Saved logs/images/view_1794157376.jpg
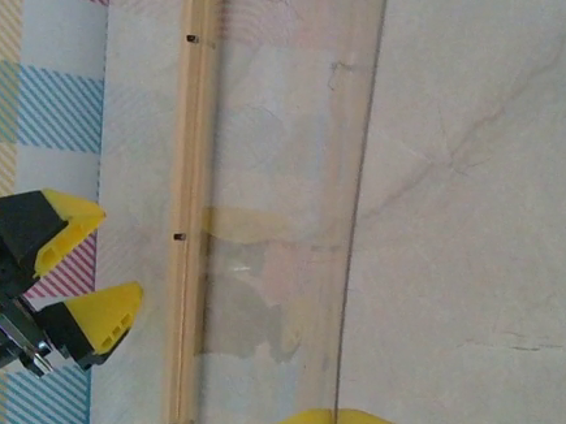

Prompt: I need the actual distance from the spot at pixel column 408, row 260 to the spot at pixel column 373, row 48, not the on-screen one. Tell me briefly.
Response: Estimated: 9.5 centimetres.

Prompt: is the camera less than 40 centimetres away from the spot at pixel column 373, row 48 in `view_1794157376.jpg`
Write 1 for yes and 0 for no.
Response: 1

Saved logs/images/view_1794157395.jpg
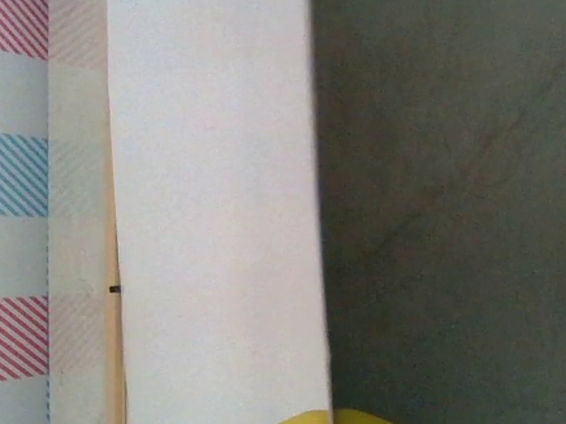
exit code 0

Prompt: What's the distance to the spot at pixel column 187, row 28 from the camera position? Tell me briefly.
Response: 25.4 centimetres or so.

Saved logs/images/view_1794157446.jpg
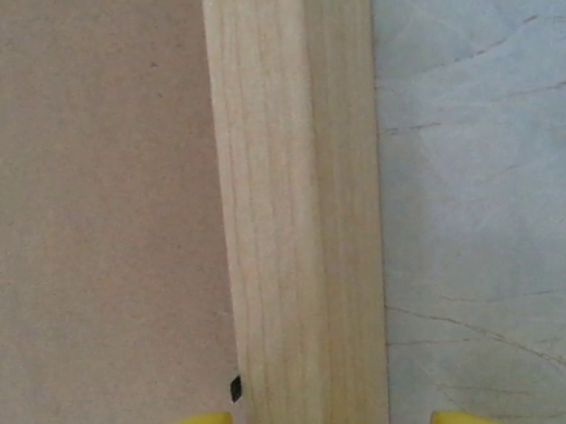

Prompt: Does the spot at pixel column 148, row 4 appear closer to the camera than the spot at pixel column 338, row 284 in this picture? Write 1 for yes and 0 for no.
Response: 0

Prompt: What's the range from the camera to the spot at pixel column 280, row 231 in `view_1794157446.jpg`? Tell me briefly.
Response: 8.0 centimetres or so.

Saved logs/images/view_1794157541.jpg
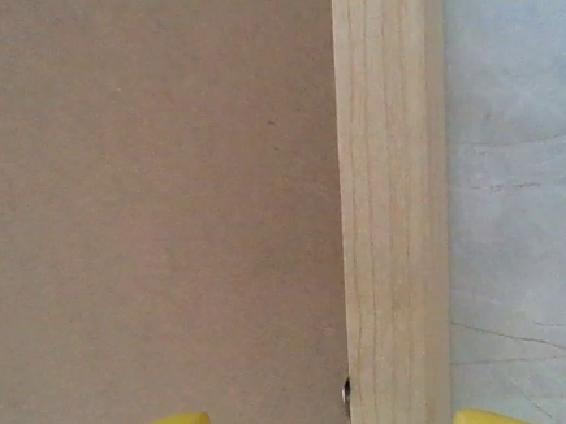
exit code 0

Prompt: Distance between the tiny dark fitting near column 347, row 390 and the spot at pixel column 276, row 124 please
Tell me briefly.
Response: Looks like 7.1 centimetres.

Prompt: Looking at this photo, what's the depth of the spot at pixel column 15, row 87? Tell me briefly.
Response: 17.5 centimetres or so.

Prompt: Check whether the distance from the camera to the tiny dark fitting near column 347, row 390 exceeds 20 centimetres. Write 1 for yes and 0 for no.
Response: 0

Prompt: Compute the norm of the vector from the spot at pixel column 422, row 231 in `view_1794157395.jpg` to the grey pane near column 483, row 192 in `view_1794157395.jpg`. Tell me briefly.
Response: The distance is about 2.5 centimetres.

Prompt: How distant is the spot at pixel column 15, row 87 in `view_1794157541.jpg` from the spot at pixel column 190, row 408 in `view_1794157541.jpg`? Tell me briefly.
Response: About 11.8 centimetres.

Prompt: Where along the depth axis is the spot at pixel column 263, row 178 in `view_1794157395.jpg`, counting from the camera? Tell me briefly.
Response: 21.4 centimetres, roughly.

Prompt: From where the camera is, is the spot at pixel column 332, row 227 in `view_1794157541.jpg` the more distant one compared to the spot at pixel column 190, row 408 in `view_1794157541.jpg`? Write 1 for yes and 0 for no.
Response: 0

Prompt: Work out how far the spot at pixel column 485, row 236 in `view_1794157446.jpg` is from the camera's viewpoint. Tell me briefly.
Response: 8.8 centimetres, roughly.

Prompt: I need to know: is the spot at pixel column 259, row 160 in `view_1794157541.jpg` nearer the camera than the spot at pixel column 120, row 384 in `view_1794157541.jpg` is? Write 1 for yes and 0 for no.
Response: 1

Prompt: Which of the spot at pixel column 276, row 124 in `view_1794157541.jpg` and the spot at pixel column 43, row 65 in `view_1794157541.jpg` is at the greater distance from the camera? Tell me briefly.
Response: The spot at pixel column 43, row 65 in `view_1794157541.jpg` is deeper.

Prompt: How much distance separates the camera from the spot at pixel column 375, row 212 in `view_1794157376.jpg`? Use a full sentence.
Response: The spot at pixel column 375, row 212 in `view_1794157376.jpg` sits about 22.2 centimetres away.

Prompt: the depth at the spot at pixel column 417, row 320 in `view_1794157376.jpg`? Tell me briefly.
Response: Estimated at 19.8 centimetres.

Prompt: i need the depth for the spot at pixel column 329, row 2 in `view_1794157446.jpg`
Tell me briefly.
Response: 8.5 centimetres.

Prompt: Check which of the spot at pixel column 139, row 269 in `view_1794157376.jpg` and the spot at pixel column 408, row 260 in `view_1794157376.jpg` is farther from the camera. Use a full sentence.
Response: It would be the spot at pixel column 139, row 269 in `view_1794157376.jpg`.

